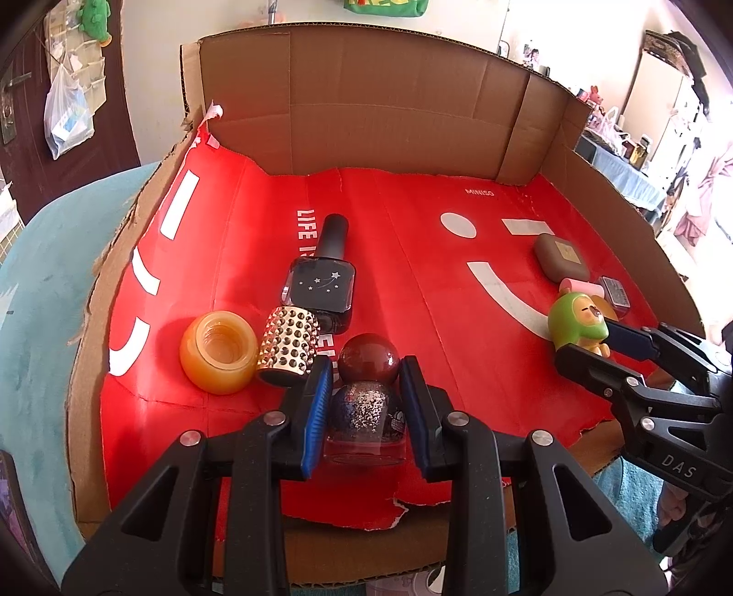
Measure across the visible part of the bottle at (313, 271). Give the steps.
Actual size ~ 3.3 cm
Edges: (289, 269), (354, 276)
Apparent size = sqrt((354 - 289)**2 + (276 - 269)**2) = 65 px
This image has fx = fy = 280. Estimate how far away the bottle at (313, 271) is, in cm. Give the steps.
Depth = focal length * actual size / apparent size = 280 * 3.3 / 65 = 14.2 cm
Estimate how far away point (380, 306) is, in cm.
15.1
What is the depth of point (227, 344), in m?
0.11
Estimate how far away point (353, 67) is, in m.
0.16
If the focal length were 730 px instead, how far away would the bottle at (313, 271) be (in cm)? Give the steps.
Depth = focal length * actual size / apparent size = 730 * 3.3 / 65 = 37.1 cm
